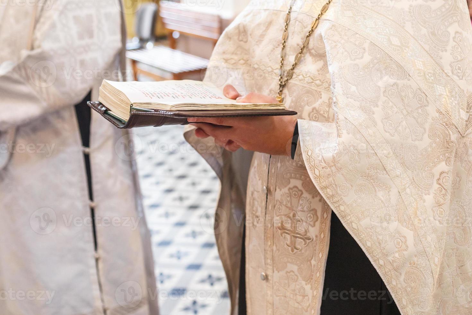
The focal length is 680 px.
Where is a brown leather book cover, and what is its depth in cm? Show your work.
Pixel: (176, 115)
Endpoints: (92, 108), (296, 112)
Apparent size = √((296 - 92)² + (112 - 108)²) = 204 px
Actual size ≈ 30.2 cm
Distance from the camera = focal length × actual size / apparent size = 680 × 30.2 / 204 = 100.7 cm
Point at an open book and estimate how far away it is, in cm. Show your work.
Pixel: (169, 98)
Endpoints: (100, 95), (283, 103)
Apparent size = √((283 - 100)² + (103 - 95)²) = 183 px
Actual size ≈ 28.7 cm
Distance from the camera = focal length × actual size / apparent size = 680 × 28.7 / 183 = 106.6 cm
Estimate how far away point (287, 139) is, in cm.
112.6
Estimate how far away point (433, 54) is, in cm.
108.6
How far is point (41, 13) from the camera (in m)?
1.515
